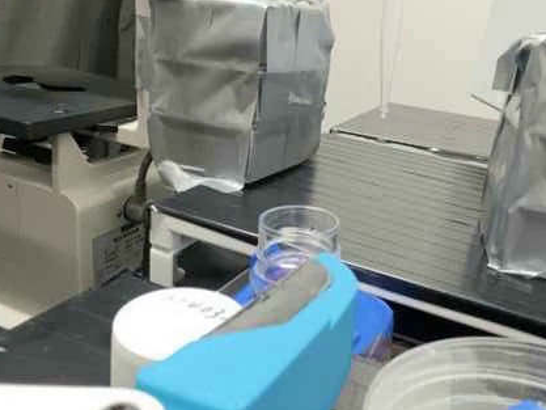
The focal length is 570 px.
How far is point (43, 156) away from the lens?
475 millimetres

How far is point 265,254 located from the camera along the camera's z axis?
0.729 ft

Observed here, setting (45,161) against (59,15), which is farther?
(59,15)

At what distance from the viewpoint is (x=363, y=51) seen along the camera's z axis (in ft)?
3.820

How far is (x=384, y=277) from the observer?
0.269 m

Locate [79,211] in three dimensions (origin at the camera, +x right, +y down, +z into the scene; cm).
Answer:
(-14.4, 0.5, 43.5)

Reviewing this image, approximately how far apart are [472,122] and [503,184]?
450 mm

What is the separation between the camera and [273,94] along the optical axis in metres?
0.361

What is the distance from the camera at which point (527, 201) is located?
0.887ft

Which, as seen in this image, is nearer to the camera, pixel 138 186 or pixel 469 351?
pixel 469 351

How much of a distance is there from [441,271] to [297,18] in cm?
19.1

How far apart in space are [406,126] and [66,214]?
1.201 feet

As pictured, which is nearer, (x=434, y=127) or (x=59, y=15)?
(x=434, y=127)

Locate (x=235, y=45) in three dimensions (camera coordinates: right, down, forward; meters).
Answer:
(-0.023, -0.096, 0.345)

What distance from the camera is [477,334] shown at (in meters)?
0.256

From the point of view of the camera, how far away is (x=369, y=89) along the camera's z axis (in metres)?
1.176

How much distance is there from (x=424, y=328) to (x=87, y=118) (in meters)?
0.283
